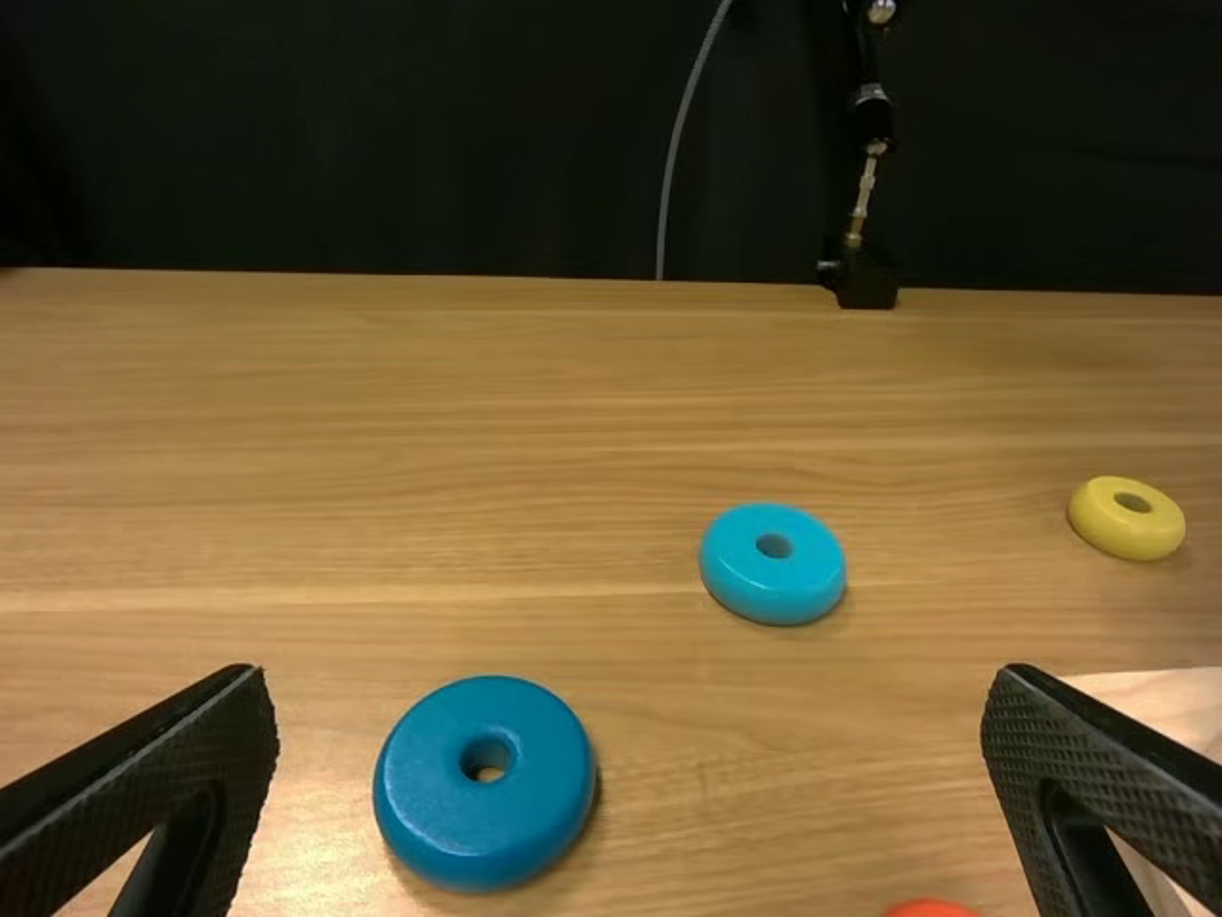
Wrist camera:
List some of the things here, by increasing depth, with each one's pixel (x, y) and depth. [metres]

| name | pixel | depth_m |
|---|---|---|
| dark blue ring | [484, 782] | 0.234 |
| yellow ring | [1125, 518] | 0.348 |

